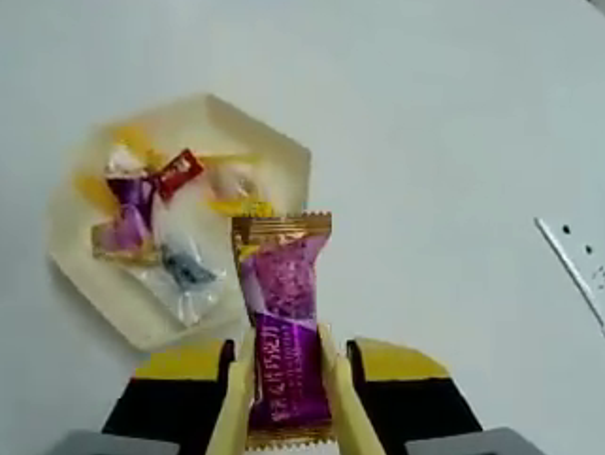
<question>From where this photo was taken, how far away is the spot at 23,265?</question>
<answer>0.279m</answer>
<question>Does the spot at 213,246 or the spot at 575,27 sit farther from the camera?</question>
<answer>the spot at 575,27</answer>
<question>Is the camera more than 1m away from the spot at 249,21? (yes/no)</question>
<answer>no</answer>
